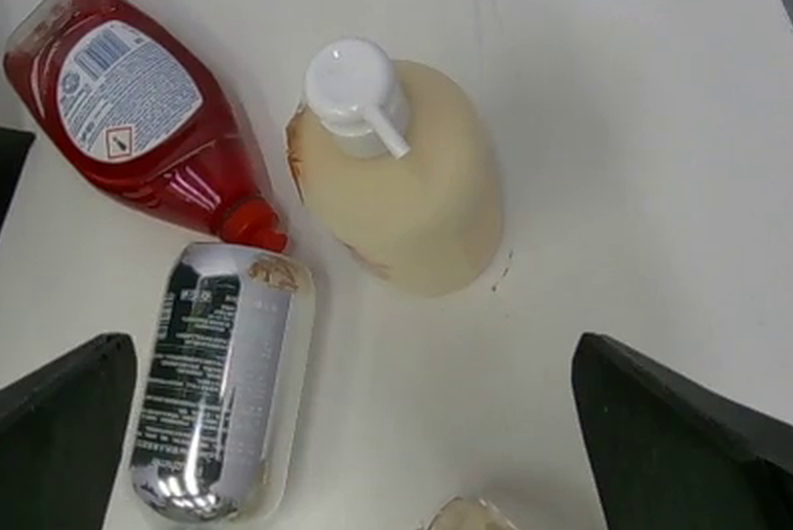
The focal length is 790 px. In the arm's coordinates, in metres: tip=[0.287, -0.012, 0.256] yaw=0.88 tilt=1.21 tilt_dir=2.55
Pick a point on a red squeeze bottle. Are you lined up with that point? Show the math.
Red squeeze bottle: pixel (122, 99)
Where the gripper would land if lowered straight down: (486, 453)
Offset right in the picture ≈ -0.178 m
Offset up in the picture ≈ 0.186 m
Picture right, in the arm's axes = (cos(yaw), sin(yaw)) = (cos(0.88), sin(0.88)) = (0.637, 0.771)
Picture up, in the arm's axes = (-sin(yaw), cos(yaw)) = (-0.771, 0.637)
Move = offset right × picture right + offset up × picture up = -0.178 × (0.637, 0.771) + 0.186 × (-0.771, 0.637) = (-0.257, -0.019) m
Goal = tip + move = (0.287, -0.012) + (-0.257, -0.019) = (0.030, -0.031) m
Distance to move = √((-0.257)² + (-0.019)²) = 0.258 m
Lined up (within 0.02 m)? 0.258 ≥ 0.02, so no
